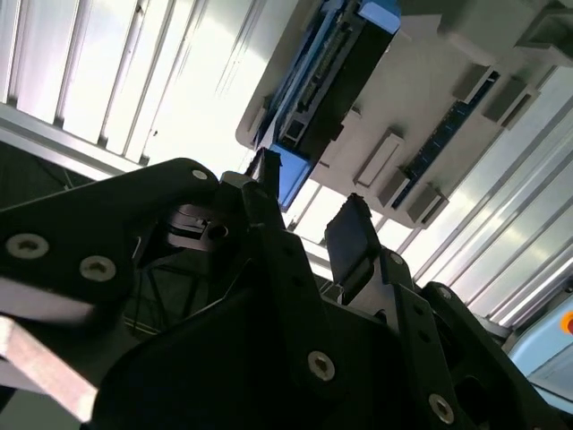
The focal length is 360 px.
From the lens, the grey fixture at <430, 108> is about 30.5 centimeters away.
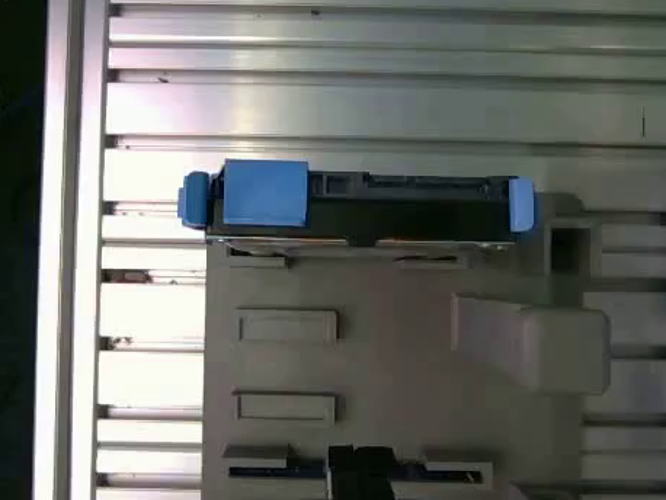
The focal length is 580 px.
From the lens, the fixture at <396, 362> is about 32.9 centimeters away.
